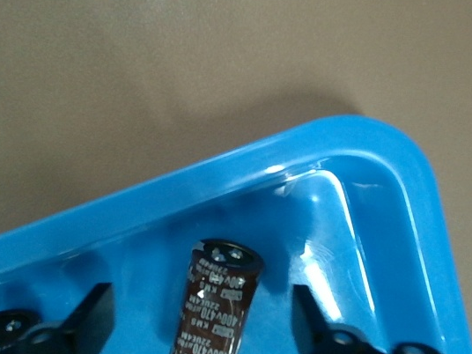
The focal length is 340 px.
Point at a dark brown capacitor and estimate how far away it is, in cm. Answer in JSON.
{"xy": [213, 314], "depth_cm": 12.7}
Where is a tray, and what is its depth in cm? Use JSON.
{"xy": [354, 225], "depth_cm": 15.3}
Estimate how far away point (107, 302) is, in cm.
14.6
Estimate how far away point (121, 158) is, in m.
0.143
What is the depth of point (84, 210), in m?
0.113
